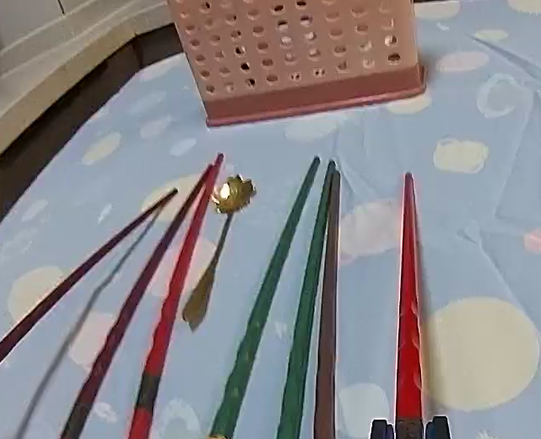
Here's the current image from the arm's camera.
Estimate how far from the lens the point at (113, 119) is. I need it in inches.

Maybe 23in.

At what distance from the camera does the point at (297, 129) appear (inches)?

Roughly 15in.

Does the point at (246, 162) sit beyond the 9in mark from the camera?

Yes.

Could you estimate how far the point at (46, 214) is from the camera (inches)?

Somewhere near 17in.

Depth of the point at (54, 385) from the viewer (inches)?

Estimated at 10in.

